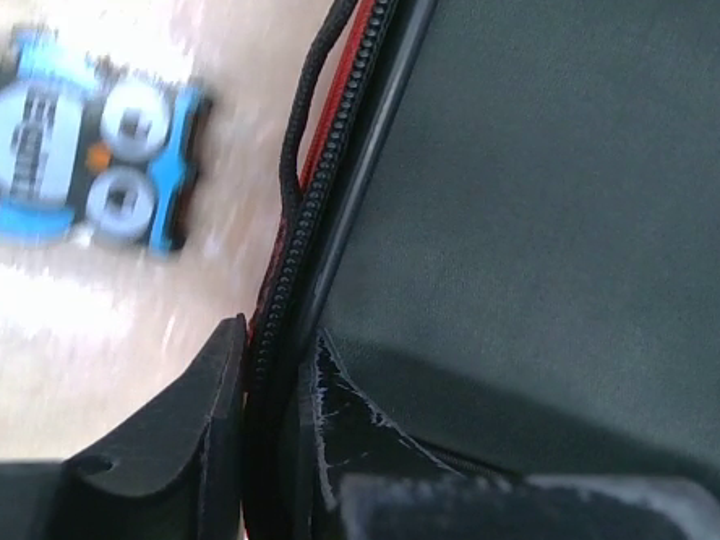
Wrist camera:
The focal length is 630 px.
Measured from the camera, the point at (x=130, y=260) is 19 centimetres away.
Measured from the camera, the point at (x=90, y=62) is 16 centimetres away.
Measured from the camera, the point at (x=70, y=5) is 17 centimetres away.
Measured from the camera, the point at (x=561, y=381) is 21 centimetres away.
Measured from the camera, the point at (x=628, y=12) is 19 centimetres away.
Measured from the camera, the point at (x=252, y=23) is 18 centimetres away.
